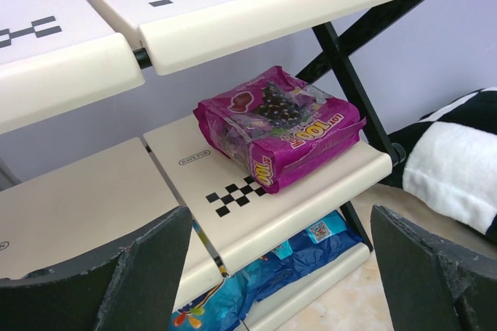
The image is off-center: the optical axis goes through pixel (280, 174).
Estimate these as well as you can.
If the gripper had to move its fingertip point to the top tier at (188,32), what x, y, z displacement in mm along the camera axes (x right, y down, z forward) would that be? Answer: [-47, -91, 9]
